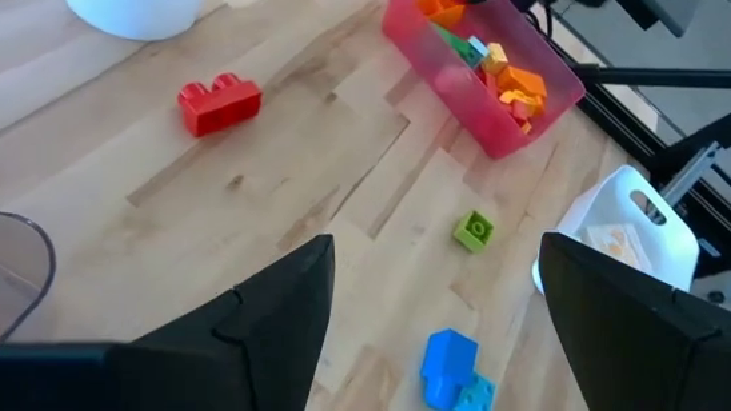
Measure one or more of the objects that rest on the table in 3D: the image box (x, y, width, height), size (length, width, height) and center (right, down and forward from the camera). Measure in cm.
green toy block: [454, 211, 40, 43]; [3.6, 3.5, 2.2]; [11.0, 2.9, 45.1] cm

